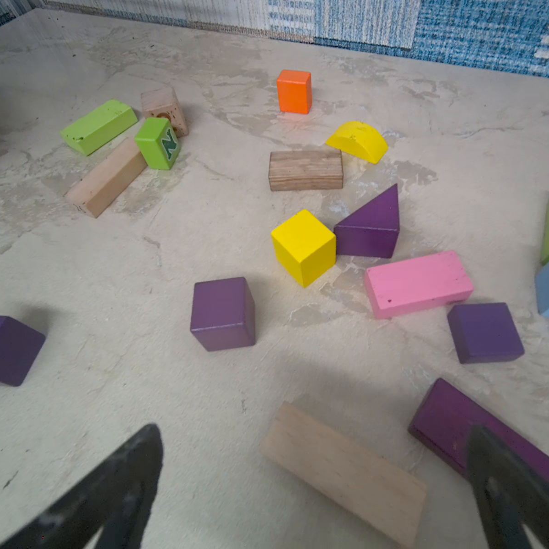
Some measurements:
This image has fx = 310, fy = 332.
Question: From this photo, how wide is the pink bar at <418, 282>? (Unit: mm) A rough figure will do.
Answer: around 31 millimeters

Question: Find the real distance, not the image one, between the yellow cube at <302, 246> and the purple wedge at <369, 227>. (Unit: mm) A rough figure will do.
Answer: around 45 millimeters

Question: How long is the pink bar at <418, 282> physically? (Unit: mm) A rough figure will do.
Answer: around 64 millimeters

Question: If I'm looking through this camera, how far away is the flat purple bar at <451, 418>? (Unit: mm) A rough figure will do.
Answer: around 152 millimeters

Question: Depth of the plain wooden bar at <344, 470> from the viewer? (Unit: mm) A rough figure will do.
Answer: around 142 millimeters

